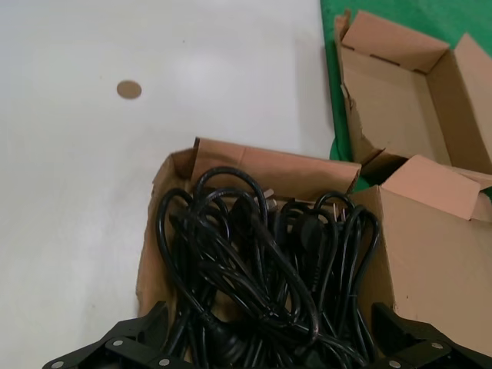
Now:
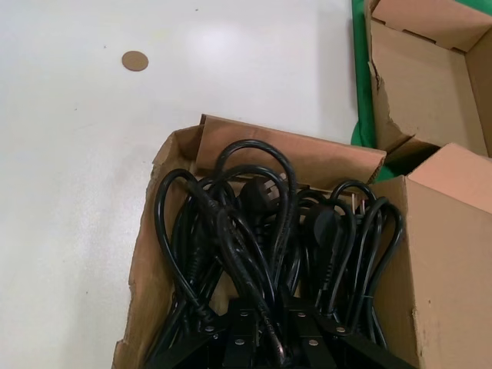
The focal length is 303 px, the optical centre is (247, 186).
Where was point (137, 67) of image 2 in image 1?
[131, 95]
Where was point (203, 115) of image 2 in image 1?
[197, 138]
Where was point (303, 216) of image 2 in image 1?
[290, 226]
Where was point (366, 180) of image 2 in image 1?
[345, 190]
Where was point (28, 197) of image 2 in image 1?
[33, 220]
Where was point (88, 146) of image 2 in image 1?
[88, 169]
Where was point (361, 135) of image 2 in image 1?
[338, 150]
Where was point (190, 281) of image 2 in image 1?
[192, 291]
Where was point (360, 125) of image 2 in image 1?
[337, 141]
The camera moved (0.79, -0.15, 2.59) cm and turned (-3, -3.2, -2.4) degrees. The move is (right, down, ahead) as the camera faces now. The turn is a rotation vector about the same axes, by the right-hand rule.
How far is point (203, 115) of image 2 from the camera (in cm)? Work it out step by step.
Same point in image 1: (197, 138)
Lens distortion: small
With the camera's turn undone = (197, 138) rotated by (3, 3.2, 2.4) degrees = (216, 120)
Shift in x = 216 - 203 = 13 px
Pixels from centre = 216 - 247 = -31 px
Depth = (focal length * move right - pixels from centre * move ahead) / shift = (303 * 0.79 - (-31) * 2.59) / 13 = (239.37 - (-80.29)) / 13 = 319.66 / 13 = 24.6 cm
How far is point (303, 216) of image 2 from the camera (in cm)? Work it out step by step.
Same point in image 1: (290, 226)
Lens distortion: small
With the camera's turn undone = (290, 226) rotated by (3, 3.2, 2.4) degrees = (306, 212)
Shift in y = 212 - 216 = -4 px, too small to triangulate
Depth ~ 28.0 cm
